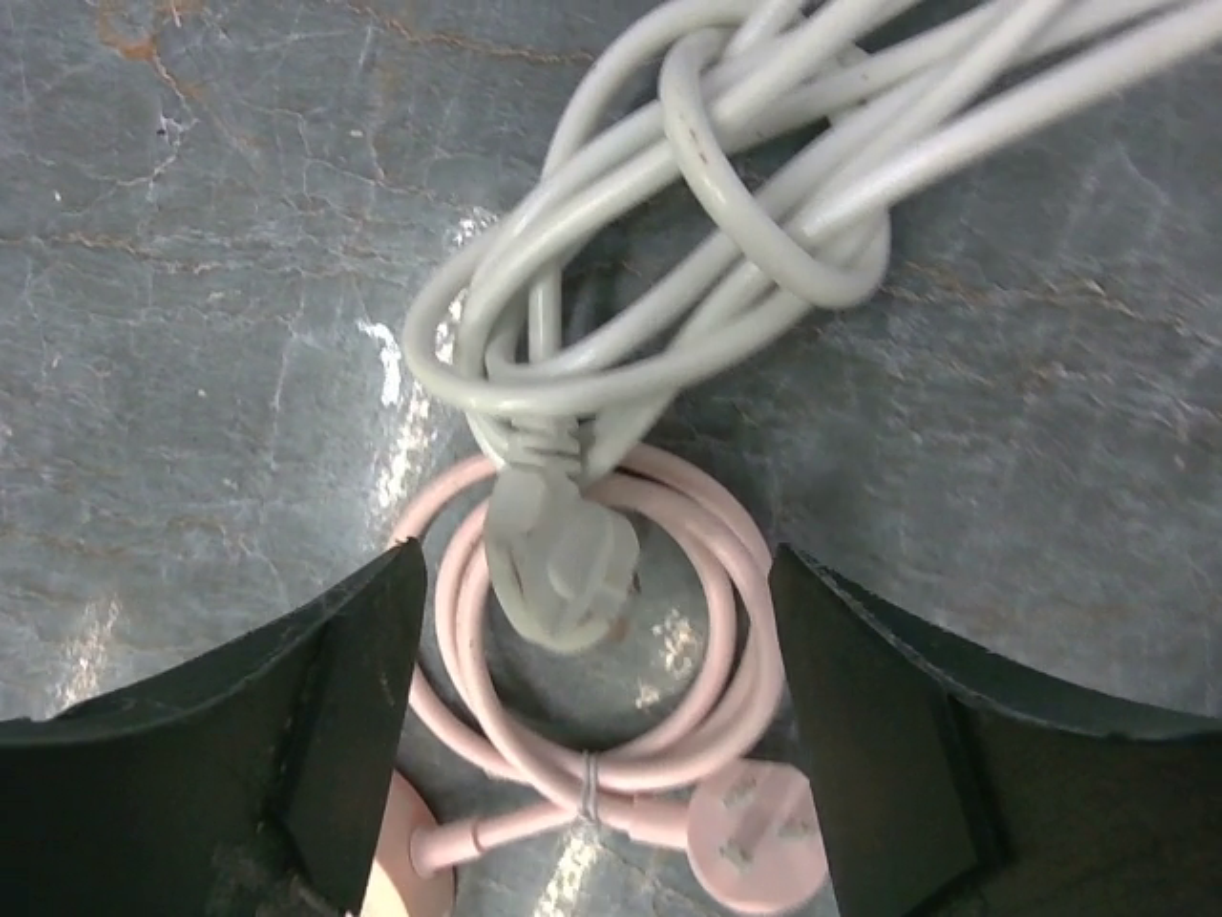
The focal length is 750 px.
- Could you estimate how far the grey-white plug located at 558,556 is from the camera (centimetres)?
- It's roughly 16.0 centimetres from the lens.
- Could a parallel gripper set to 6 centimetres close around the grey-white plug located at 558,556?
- Yep.
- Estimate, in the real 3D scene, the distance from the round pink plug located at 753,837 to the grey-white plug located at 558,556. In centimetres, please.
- 8.9 centimetres or so.
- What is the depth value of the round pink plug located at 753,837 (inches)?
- Roughly 7.2 inches from the viewpoint.
